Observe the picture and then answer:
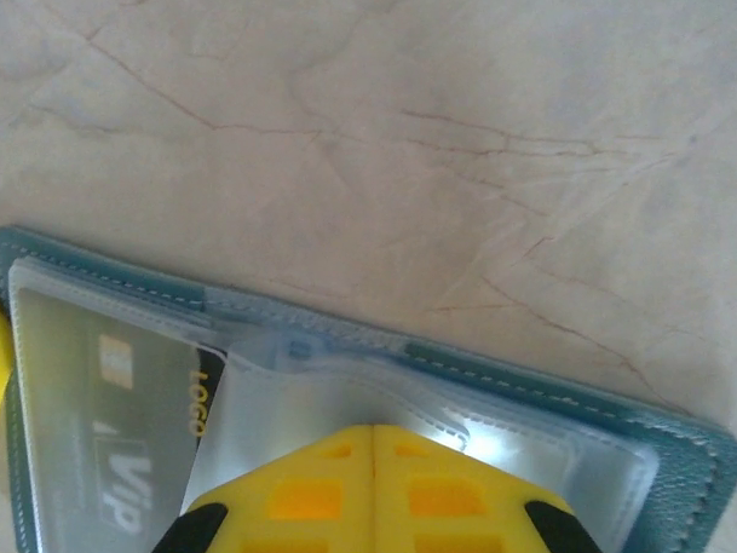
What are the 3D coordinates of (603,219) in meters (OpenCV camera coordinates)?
(0.038, -0.009, 0.076)

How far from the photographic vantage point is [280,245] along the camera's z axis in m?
0.09

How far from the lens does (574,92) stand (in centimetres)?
7.1

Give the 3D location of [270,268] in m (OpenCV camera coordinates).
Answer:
(-0.020, -0.002, 0.095)

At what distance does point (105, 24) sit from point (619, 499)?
0.427ft

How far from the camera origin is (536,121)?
0.07 m

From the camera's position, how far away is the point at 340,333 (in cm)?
9.4

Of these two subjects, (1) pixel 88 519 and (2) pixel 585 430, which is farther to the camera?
(1) pixel 88 519

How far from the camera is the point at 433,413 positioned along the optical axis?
9.0 cm

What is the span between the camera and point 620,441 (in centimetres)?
8.4

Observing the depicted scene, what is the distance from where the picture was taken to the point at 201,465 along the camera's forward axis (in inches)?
3.97

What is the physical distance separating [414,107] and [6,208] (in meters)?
0.10

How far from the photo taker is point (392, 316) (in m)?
0.09

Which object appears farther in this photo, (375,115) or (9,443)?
(9,443)

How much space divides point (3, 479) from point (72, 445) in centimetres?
5.1

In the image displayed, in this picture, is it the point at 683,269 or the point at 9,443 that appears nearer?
the point at 683,269

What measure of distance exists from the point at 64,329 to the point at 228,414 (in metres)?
0.04

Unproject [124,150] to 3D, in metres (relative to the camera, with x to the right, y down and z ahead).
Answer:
(-0.050, -0.026, 0.096)

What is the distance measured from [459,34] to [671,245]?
0.153 ft

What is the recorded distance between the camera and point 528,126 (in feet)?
0.24
